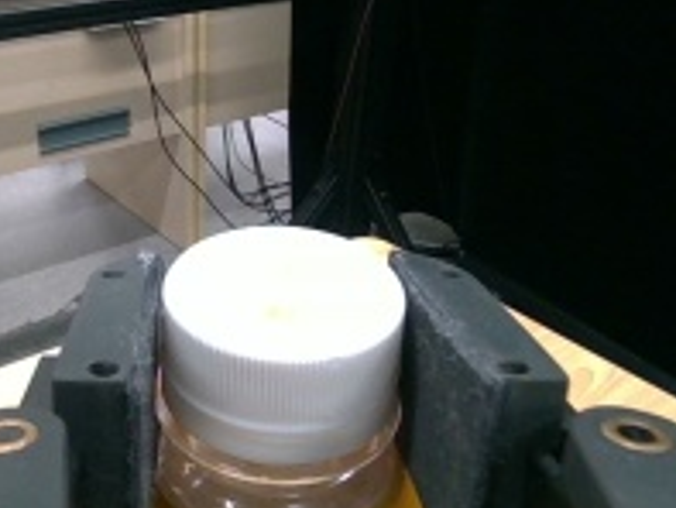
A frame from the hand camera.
**Question:** At what distance from the camera does point <499, 125> appear, in m? No need to be exact. Digits only.
**Answer:** 1.6

**Question:** For point <228, 101> and point <108, 56>, whose distance to the camera is larger?
**Answer:** point <228, 101>

**Question:** For point <97, 324> and point <420, 125>, which is farther from the camera?
**Answer:** point <420, 125>

**Question:** Judging from the image, how far is point <108, 56> from point <228, 101>, in m? No need to be exact. Digits only.
**Answer:** 0.3

**Question:** Is point <482, 22> at less than 4 meters from the camera? (Y/N)
**Answer:** Y

